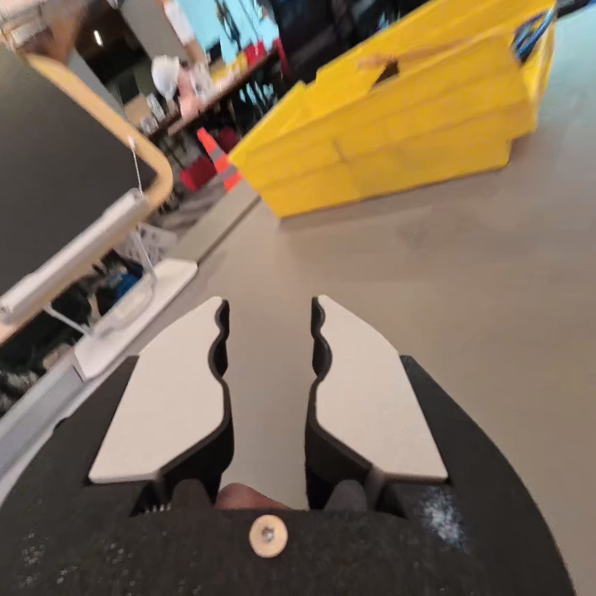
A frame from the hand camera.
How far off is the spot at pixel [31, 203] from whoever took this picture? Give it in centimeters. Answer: ~33.2cm.
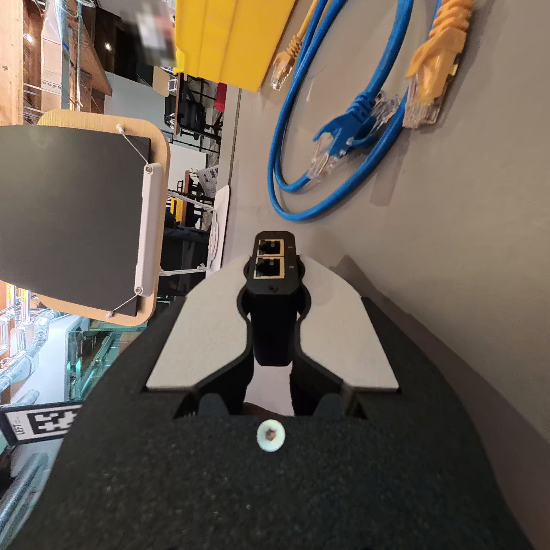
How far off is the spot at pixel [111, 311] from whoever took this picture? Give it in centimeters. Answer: ~39.3cm.
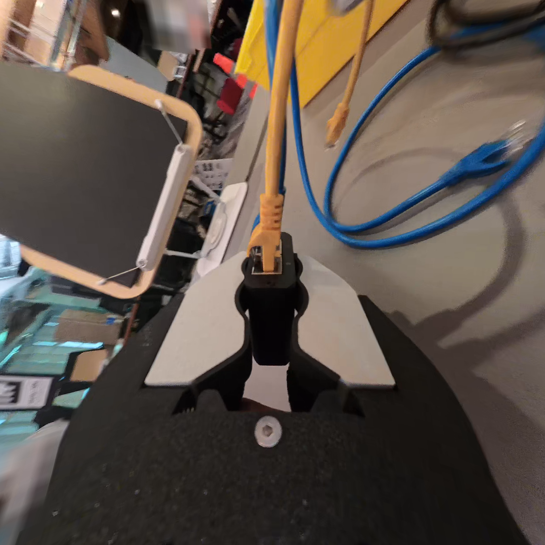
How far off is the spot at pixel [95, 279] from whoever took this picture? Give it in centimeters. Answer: ~38.0cm.
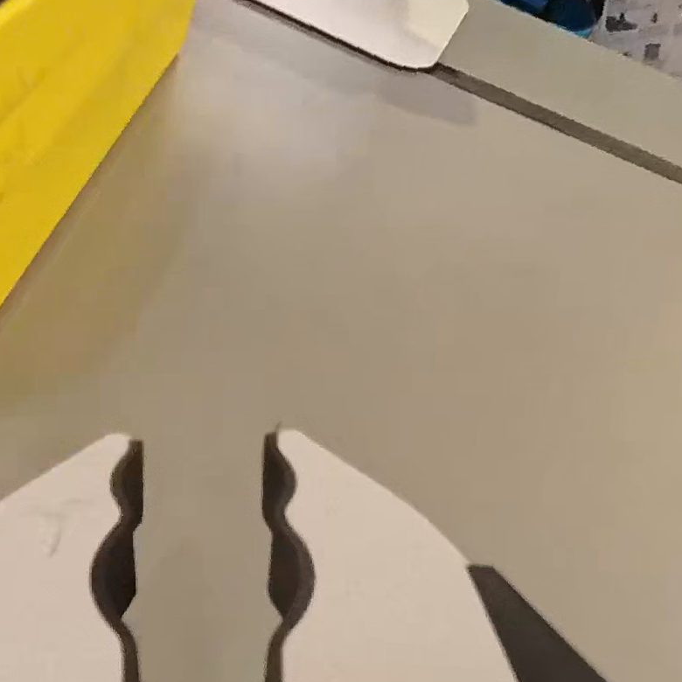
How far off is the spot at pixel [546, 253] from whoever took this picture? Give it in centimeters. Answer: ~39.0cm.
